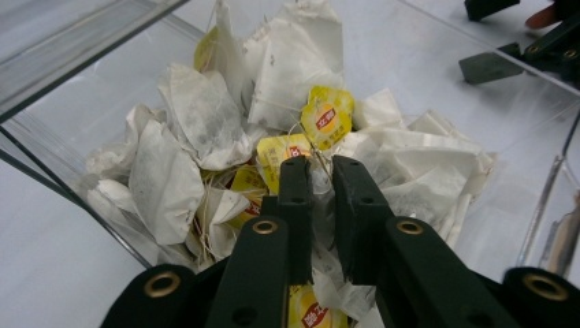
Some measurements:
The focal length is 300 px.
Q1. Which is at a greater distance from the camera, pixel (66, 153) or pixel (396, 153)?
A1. Pixel (66, 153).

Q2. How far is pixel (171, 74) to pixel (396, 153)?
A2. 10.7 cm.

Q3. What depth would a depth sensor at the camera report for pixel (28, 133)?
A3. 20.3 cm.

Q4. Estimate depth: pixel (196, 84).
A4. 14.4 cm.

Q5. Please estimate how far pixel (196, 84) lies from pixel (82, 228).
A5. 11.5 cm.

